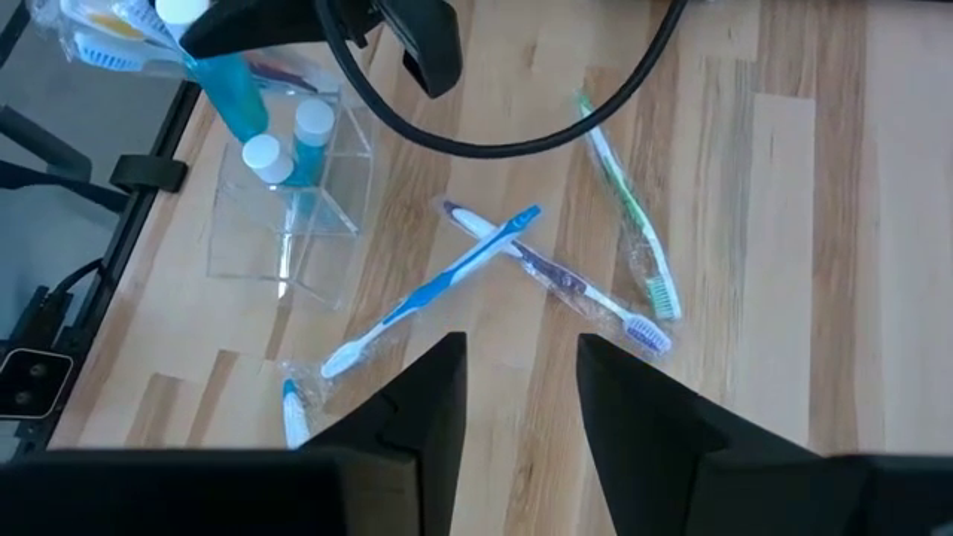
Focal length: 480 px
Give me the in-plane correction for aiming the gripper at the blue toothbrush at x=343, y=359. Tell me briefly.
9.9 centimetres left and 11.3 centimetres down.
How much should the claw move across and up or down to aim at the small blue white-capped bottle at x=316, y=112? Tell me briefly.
10.8 centimetres left and 4.2 centimetres up in the gripper's frame.
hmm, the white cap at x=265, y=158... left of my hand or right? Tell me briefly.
Going by the photo, left.
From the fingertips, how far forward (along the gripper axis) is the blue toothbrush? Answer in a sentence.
The blue toothbrush is 18.3 centimetres ahead.
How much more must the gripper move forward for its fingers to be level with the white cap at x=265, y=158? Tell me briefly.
About 18.9 centimetres.
